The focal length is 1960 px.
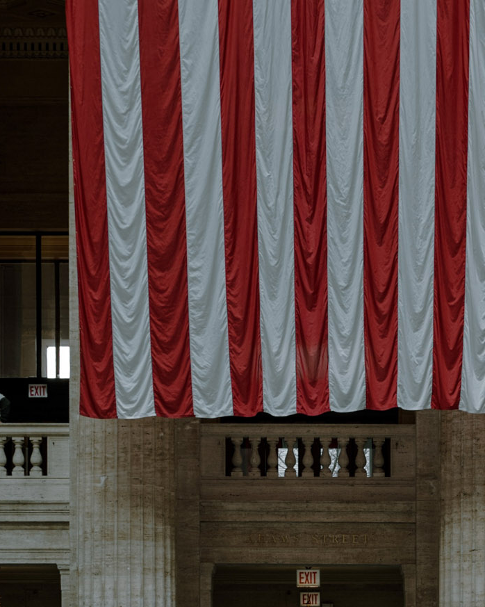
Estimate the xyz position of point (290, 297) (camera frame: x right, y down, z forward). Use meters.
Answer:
(0.48, -0.06, 19.93)

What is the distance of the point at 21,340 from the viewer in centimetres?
3031

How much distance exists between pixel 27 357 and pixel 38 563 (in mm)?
8271

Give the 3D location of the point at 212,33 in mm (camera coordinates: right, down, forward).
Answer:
(-307, -2754, 20115)

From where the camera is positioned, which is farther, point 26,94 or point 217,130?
point 26,94

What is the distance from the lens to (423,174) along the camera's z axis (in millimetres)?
19959

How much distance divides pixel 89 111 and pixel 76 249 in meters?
1.46

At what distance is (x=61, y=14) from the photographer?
2951cm

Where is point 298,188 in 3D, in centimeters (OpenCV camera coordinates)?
(57, -117, 2005)

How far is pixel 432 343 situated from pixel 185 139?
3262 millimetres

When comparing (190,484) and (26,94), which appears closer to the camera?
(190,484)

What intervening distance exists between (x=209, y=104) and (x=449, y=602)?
19.3 ft

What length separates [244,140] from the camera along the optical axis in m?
20.0

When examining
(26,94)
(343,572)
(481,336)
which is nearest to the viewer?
(481,336)

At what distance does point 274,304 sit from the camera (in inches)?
785

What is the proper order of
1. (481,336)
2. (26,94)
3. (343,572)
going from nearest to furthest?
(481,336), (343,572), (26,94)

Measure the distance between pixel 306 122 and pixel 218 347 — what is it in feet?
8.07

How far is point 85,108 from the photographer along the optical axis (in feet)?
66.5

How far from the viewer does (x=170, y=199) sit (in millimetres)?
20130

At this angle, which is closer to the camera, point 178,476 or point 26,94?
point 178,476

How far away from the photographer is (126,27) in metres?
20.2

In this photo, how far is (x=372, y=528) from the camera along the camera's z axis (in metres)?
22.6

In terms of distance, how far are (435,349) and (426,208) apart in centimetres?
144
